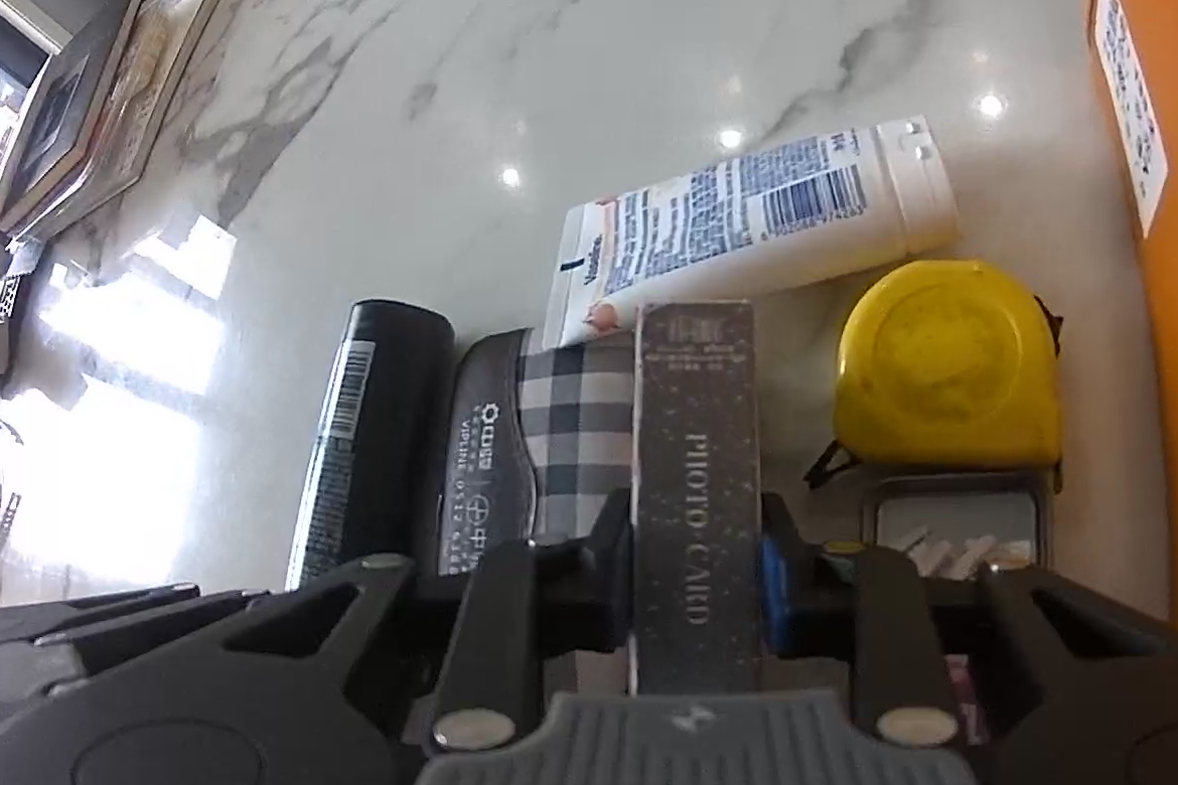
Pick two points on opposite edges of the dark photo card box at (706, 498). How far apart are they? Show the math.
Actual size ≈ 2.1 cm
Endpoints: (632, 498), (760, 498)
Size in pixels = 760 − 632 = 128 px
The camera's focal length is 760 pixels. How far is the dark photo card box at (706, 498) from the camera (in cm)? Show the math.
Distance from the camera = focal length × actual size / size in pixels = 760 × 2.1 / 128 = 12.5 cm
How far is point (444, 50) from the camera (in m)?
0.31
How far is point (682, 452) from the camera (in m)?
0.12
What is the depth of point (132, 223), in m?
0.39
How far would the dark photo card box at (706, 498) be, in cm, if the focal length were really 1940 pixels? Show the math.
Distance from the camera = focal length × actual size / size in pixels = 1940 × 2.1 / 128 = 31.8 cm
